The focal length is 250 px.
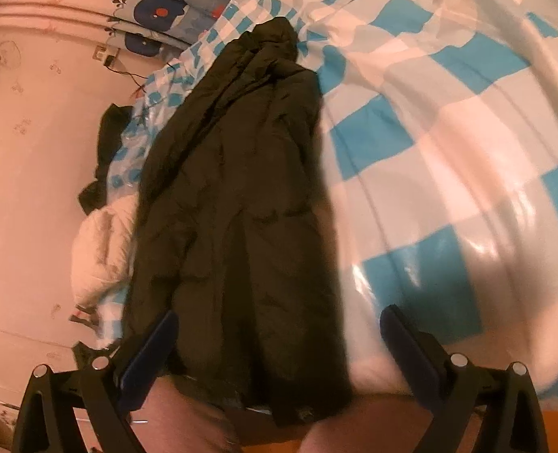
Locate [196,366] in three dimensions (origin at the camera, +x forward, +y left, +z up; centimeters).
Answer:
(20.4, 8.1, -13.4)

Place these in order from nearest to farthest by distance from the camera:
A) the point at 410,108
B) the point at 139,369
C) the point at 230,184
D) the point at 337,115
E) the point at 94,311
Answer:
the point at 139,369
the point at 410,108
the point at 337,115
the point at 230,184
the point at 94,311

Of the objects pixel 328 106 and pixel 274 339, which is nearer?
pixel 274 339

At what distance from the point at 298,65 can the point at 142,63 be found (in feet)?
3.887

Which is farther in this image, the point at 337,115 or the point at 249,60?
the point at 249,60

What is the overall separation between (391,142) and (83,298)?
0.852 m

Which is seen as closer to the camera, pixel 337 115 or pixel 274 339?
pixel 274 339

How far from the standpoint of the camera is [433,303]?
3.91 inches

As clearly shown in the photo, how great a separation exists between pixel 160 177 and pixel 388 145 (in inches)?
15.58

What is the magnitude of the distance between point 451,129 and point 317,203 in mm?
105

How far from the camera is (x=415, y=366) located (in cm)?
6.9

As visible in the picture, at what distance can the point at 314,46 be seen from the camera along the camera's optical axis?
24.7 centimetres

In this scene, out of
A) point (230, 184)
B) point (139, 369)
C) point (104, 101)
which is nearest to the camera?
point (139, 369)

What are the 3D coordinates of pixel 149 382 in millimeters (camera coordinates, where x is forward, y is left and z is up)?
(68, 47, -56)

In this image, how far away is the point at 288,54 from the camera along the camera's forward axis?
0.281 meters

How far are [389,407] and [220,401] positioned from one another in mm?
169

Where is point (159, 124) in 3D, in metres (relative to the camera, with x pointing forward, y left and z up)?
(0.724, 0.399, 0.348)

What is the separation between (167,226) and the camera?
354 millimetres

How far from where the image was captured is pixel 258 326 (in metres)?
0.130

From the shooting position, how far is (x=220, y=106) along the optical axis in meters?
0.317

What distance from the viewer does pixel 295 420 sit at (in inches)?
4.35

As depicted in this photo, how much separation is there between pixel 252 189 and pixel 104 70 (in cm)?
143.8

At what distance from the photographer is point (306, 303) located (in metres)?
0.124
